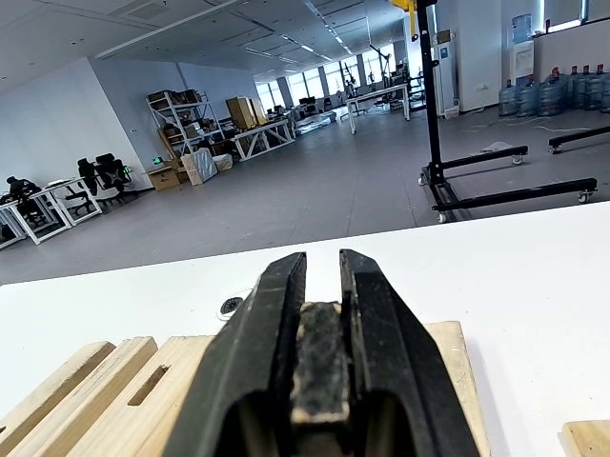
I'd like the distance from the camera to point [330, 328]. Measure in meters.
That's 0.070 meters.

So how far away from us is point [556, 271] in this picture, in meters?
Somewhere near 0.254 meters.

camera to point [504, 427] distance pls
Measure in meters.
0.161 meters.

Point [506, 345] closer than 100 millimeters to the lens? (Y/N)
N

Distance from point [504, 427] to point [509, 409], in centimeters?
Approximately 1.2 centimeters.

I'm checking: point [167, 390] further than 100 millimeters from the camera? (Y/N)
Y

